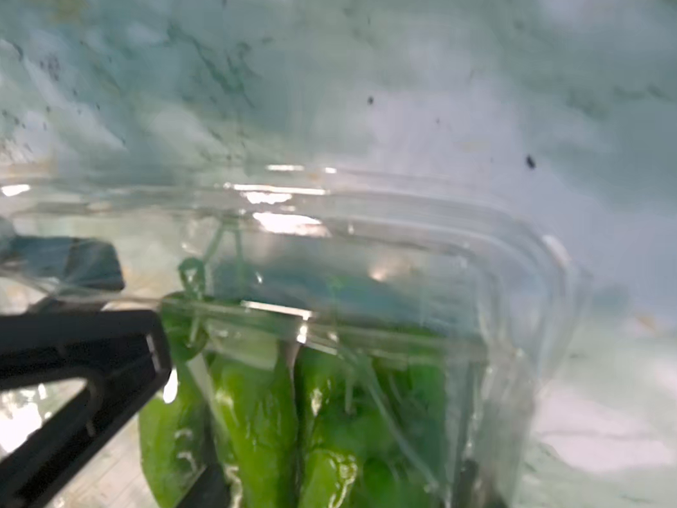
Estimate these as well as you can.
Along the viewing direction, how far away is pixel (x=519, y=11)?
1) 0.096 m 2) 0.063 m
1) 0.096 m
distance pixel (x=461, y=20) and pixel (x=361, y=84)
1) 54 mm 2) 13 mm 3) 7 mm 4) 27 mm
4) 27 mm
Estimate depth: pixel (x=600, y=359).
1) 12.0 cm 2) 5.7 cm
1) 12.0 cm
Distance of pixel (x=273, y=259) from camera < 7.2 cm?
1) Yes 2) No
2) No
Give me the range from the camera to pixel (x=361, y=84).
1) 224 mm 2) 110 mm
2) 110 mm
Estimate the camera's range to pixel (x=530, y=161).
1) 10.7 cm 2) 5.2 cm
1) 10.7 cm
